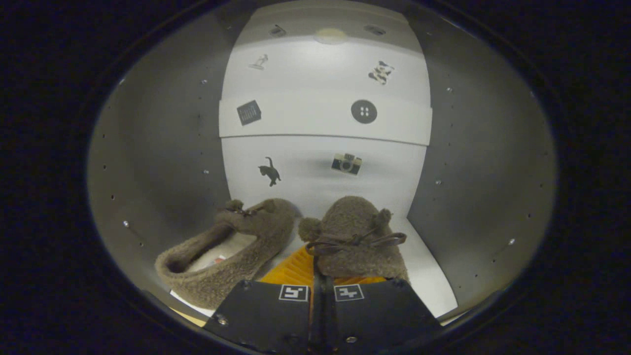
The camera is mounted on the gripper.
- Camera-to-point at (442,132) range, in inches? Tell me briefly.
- The depth is 6.9 inches.
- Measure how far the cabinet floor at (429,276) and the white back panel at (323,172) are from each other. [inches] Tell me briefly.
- roughly 9.4 inches
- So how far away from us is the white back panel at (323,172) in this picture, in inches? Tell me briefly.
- It's about 9.6 inches away.
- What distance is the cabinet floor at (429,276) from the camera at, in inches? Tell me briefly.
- The cabinet floor at (429,276) sits about 5.7 inches away.
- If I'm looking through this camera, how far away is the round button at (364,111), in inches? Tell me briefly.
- Somewhere near 8.0 inches.
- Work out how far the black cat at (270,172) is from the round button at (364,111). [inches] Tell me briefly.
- Estimated: 7.0 inches.
